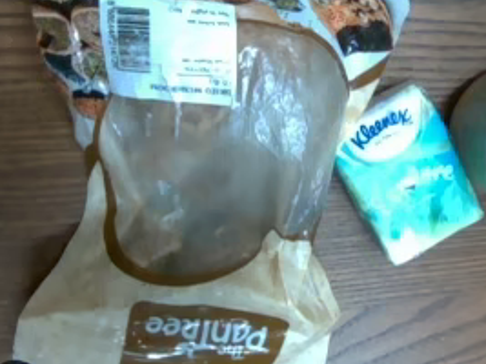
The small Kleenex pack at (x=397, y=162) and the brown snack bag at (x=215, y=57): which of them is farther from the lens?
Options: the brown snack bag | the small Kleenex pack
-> the small Kleenex pack
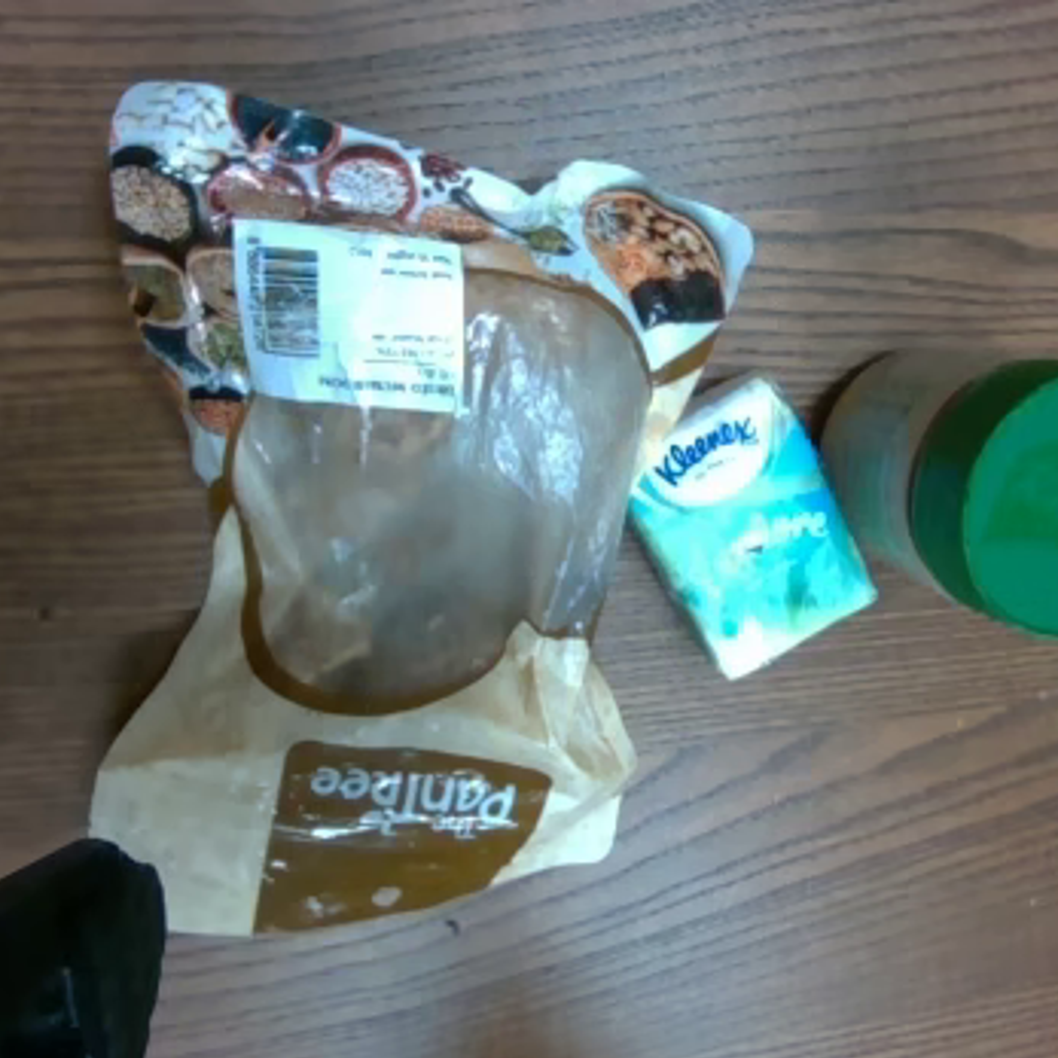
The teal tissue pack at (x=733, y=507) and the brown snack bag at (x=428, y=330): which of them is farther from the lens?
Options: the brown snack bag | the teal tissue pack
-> the teal tissue pack
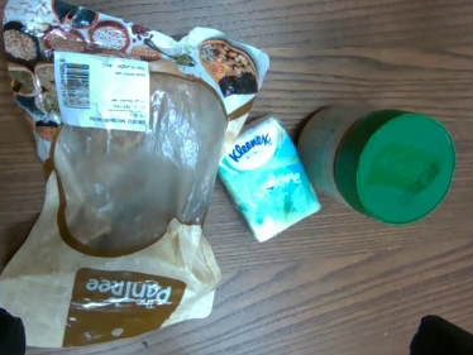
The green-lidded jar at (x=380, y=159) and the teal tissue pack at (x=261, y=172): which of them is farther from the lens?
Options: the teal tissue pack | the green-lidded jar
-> the teal tissue pack
